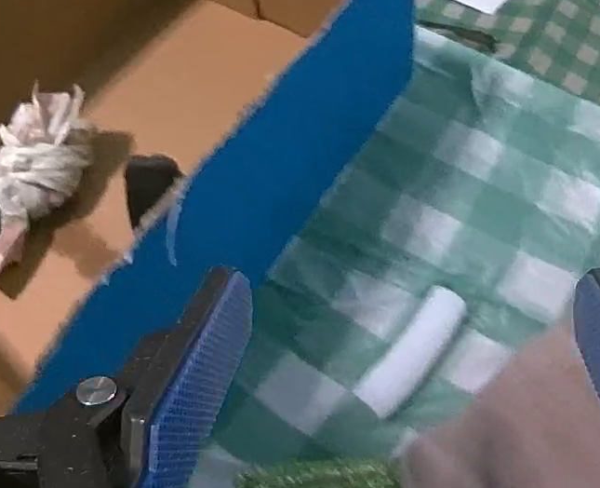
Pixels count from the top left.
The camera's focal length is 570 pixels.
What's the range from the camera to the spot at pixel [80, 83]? About 390mm
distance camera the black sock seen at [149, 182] About 292mm
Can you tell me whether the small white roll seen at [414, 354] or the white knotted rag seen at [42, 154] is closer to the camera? The small white roll
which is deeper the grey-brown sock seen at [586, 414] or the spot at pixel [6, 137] The spot at pixel [6, 137]
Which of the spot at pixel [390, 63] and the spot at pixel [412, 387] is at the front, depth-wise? The spot at pixel [412, 387]
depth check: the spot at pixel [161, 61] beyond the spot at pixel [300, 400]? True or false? True
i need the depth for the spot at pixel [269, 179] About 252mm
